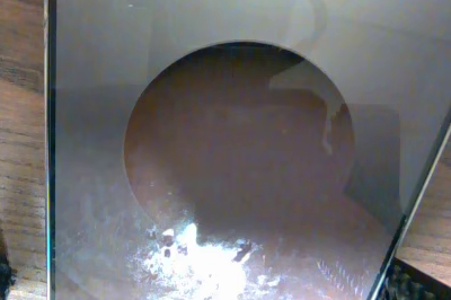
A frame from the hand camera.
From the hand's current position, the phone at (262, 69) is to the right.
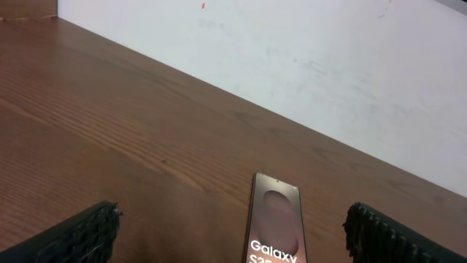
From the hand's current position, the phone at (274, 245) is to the right.
